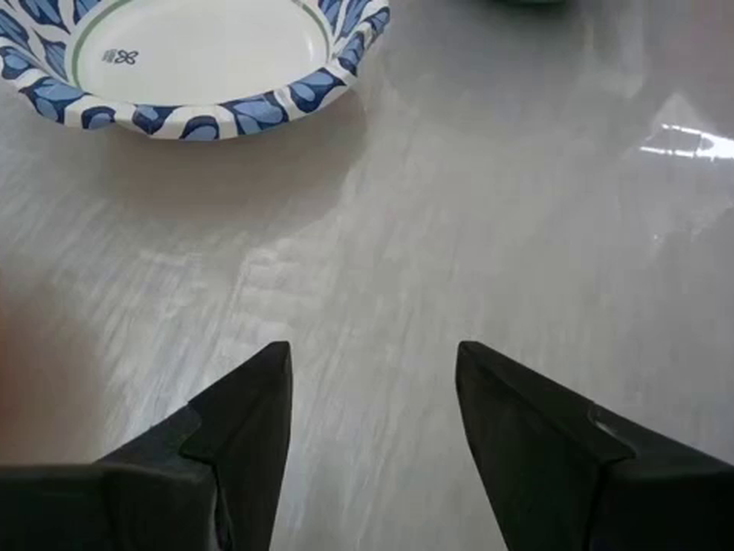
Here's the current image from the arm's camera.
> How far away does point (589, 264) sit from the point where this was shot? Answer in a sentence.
From the lens, point (589, 264) is about 23cm away.
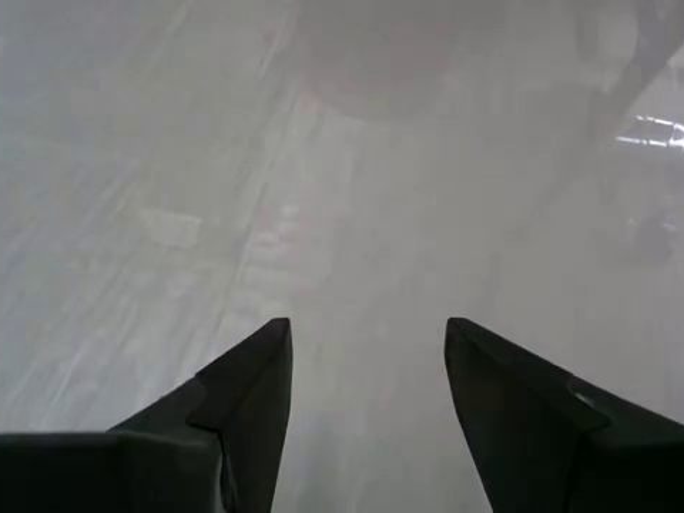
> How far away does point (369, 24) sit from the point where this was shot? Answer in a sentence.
From the lens, point (369, 24) is about 31cm away.
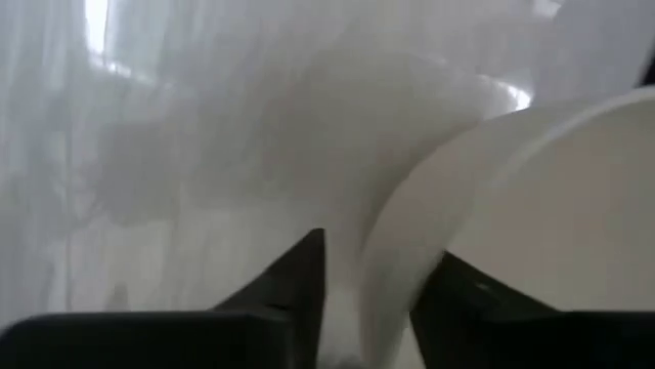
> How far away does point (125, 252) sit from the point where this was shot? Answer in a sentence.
From the lens, point (125, 252) is about 11cm away.
